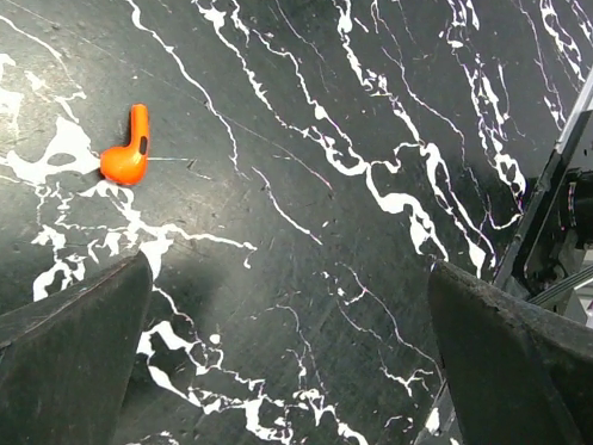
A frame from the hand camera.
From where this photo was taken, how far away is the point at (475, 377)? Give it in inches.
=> About 4.3 inches from the camera.
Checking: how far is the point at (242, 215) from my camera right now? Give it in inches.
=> It's roughly 8.4 inches from the lens.
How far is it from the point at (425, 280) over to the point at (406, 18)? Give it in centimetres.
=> roughly 16.2 centimetres
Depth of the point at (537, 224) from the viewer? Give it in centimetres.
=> About 36.2 centimetres from the camera.
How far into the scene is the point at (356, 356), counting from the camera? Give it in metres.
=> I'd say 0.250 metres.
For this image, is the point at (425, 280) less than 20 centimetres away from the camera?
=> no
